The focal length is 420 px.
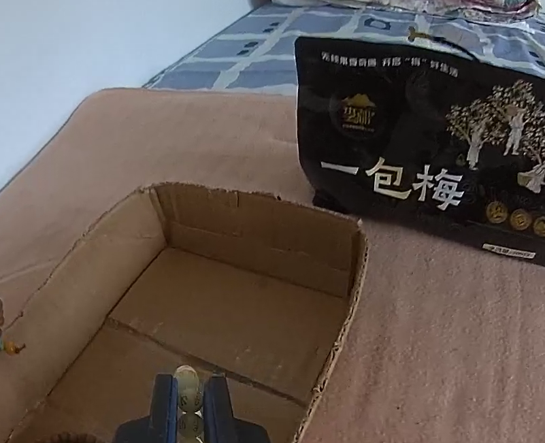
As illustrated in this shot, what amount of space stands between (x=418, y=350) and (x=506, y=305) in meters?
0.08

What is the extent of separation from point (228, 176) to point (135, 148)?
0.14m

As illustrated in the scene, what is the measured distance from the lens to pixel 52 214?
38.4 centimetres

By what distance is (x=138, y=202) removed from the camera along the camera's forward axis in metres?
0.29

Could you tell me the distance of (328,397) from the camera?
227mm

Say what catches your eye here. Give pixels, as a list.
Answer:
- open cardboard box (342, 341)

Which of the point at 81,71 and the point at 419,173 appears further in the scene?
the point at 81,71

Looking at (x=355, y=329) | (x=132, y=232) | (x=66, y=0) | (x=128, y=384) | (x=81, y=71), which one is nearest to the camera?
(x=128, y=384)

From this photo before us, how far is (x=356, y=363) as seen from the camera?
0.798 feet

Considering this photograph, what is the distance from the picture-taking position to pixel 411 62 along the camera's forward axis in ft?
0.85

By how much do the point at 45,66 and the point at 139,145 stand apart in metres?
0.20

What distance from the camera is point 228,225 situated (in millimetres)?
290

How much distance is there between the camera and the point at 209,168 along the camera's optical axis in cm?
41.8

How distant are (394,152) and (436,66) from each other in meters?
0.07

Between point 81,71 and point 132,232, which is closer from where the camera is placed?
point 132,232

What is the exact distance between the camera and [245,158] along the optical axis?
42.6 cm

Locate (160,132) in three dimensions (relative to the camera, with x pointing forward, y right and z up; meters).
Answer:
(0.484, -0.130, 0.109)

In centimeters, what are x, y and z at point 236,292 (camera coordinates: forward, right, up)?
(28.6, -2.5, -4.9)
